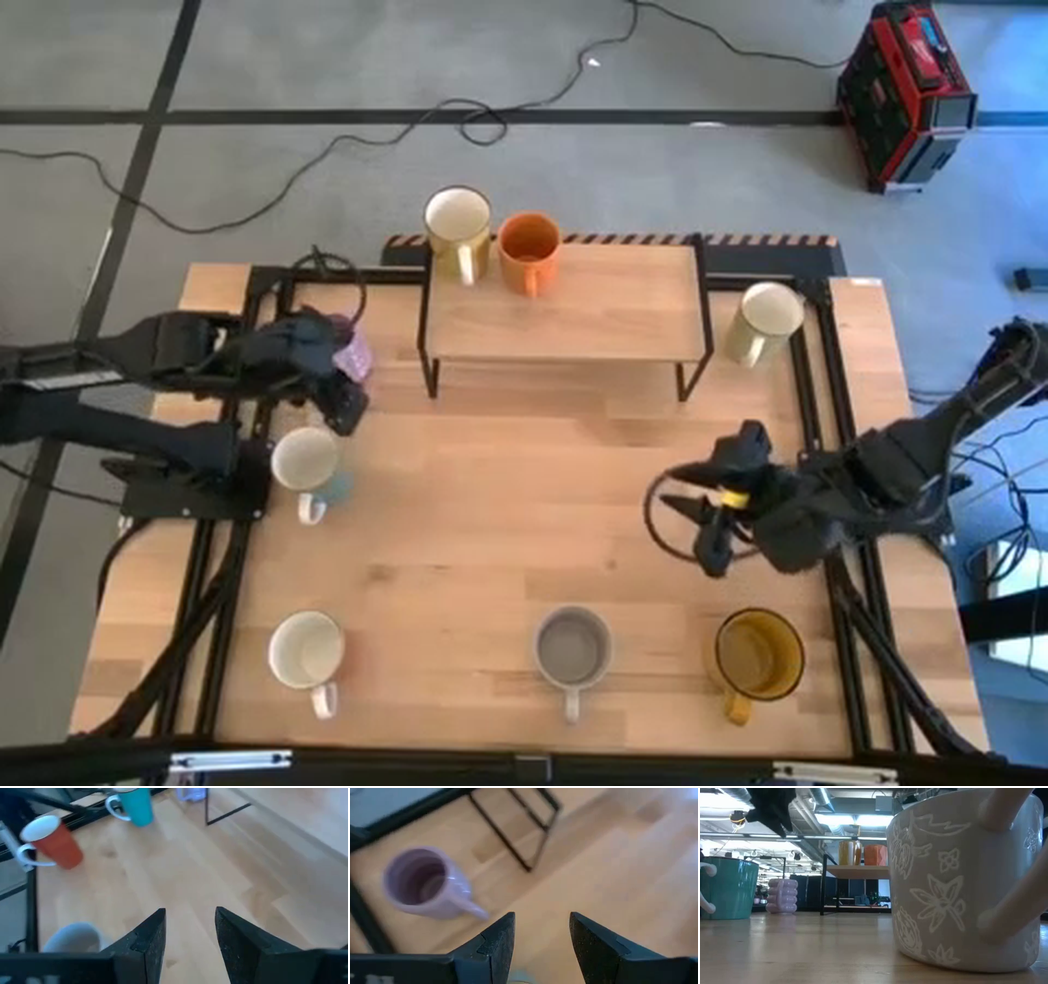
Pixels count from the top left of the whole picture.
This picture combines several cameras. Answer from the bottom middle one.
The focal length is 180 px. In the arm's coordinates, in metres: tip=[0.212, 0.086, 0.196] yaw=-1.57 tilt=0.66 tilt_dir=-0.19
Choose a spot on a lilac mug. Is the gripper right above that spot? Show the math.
Lilac mug: at (426, 883)
Where the gripper would land: (514, 932)
Offset right in the picture: about -0.149 m
Offset up in the picture: about 0.076 m
Picture right, in the arm's axes = (cos(yaw), sin(yaw)) = (cos(-1.57), sin(-1.57)) = (0.001, -1.000)
Picture up, in the arm's axes = (-sin(yaw), cos(yaw)) = (1.000, 0.001)
Move = offset right * picture right + offset up * picture up = -0.149 * (0.001, -1.000) + 0.076 * (1.000, 0.001) = (0.076, 0.149) m
Goal = tip + move = (0.212, 0.086) + (0.076, 0.149) = (0.288, 0.235) m
Distance to move = sqrt(0.076^2 + 0.149^2) = 0.167 m
Lined up (within 0.02 m)? 0.167 >= 0.02, so no
